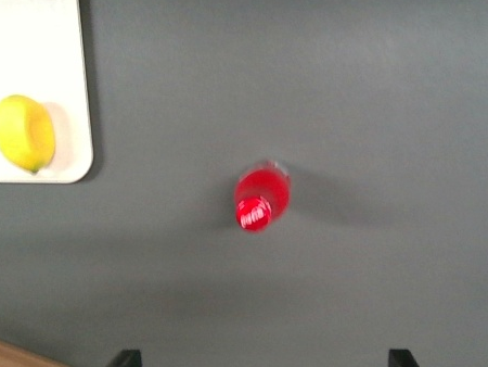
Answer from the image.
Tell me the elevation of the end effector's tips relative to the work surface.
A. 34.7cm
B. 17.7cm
A
